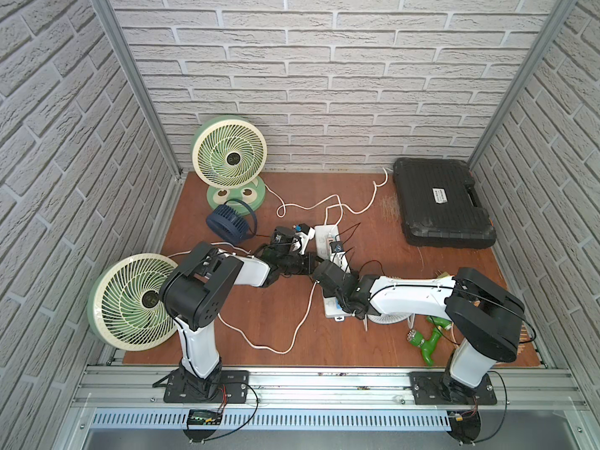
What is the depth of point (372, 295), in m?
0.613
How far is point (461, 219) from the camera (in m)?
0.998
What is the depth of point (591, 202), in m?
0.718
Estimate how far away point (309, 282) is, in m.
0.932
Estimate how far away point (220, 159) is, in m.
0.920
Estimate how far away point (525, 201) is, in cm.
93.5
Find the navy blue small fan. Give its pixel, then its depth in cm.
(227, 225), 92.3 cm
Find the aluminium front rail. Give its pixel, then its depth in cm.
(567, 389), 78.6 cm
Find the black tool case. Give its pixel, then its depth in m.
(440, 205), 1.043 m
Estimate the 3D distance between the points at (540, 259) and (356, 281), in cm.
58.2
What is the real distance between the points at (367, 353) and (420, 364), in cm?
13.8
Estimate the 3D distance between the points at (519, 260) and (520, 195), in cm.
20.6
